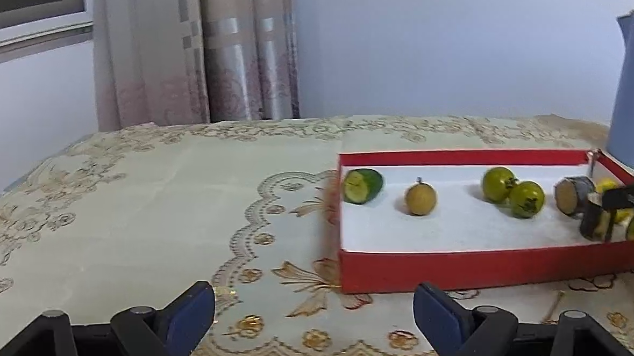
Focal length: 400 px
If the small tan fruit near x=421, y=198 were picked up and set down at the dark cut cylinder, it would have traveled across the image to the right.
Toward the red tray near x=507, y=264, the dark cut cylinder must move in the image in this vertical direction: down.
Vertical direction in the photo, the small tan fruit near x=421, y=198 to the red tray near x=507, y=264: down.
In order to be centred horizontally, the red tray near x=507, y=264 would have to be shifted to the left.
